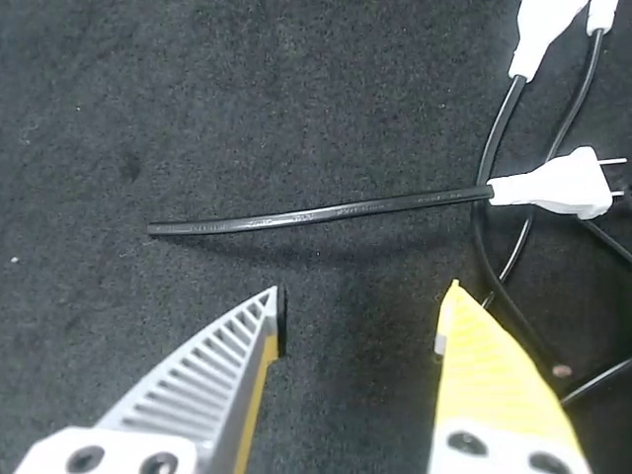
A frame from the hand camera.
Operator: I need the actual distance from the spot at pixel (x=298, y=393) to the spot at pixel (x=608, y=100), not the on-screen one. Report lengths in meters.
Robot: 0.160 m.
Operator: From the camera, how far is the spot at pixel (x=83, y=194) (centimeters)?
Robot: 17.3 cm.
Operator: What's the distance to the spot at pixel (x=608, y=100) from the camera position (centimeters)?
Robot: 17.2 cm.
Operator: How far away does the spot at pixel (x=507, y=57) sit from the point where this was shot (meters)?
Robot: 0.176 m.
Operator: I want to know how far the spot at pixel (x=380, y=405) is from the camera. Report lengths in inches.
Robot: 6.1 in.
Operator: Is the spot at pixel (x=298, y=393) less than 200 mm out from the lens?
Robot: Yes.
